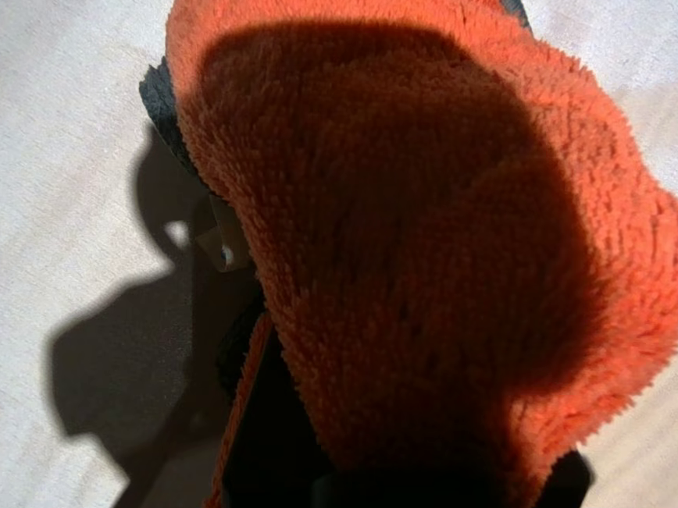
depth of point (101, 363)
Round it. about 5 in
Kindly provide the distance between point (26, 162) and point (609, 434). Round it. about 6 in
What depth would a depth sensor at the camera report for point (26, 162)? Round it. about 4 in
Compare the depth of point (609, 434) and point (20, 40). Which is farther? point (609, 434)
